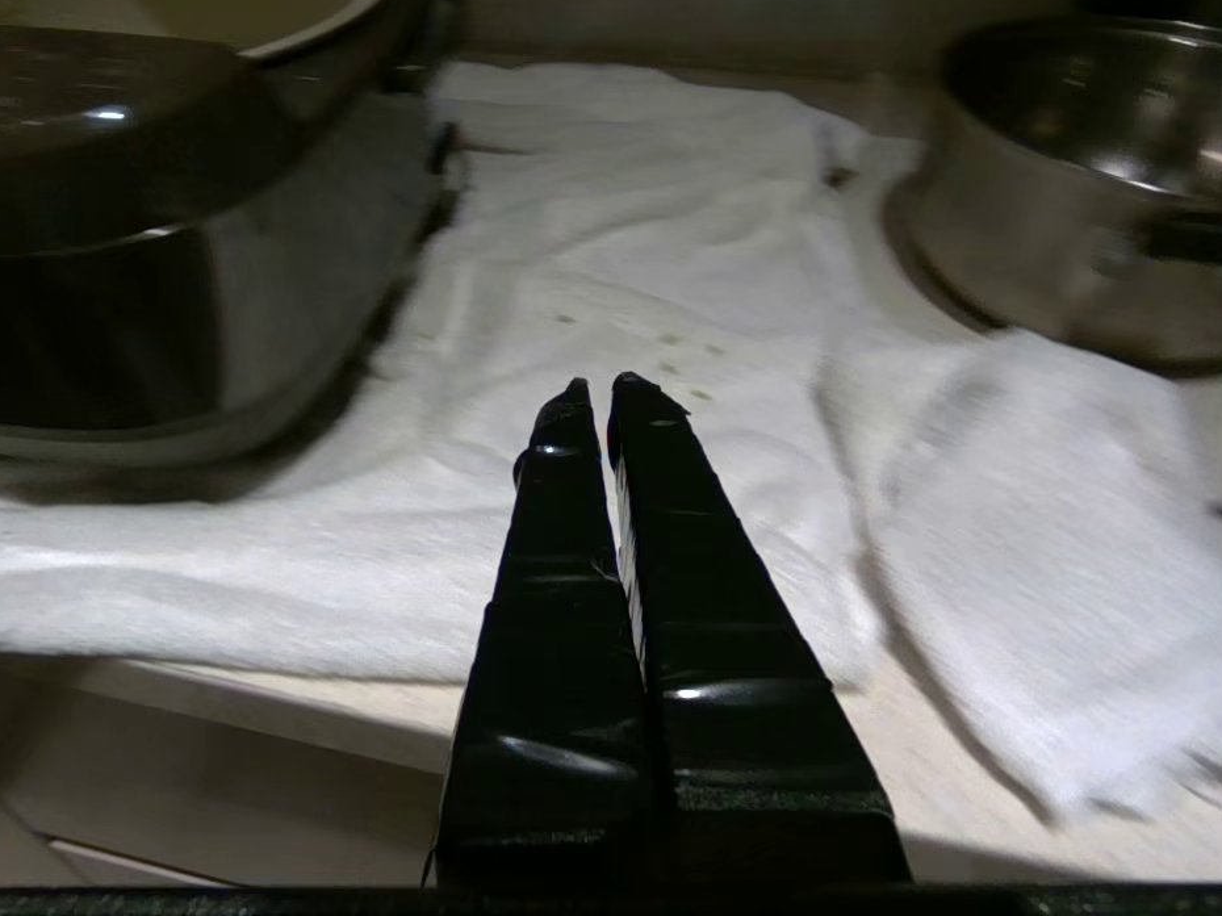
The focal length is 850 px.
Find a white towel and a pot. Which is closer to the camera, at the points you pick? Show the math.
White towel: pixel (1107, 644), depth ≈ 31.0 cm
Pot: pixel (1142, 204), depth ≈ 40.5 cm
Comparison: 31.0 < 40.5
Closer: white towel
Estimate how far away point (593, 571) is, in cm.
9.5
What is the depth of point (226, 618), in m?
0.353
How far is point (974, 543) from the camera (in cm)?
33.5
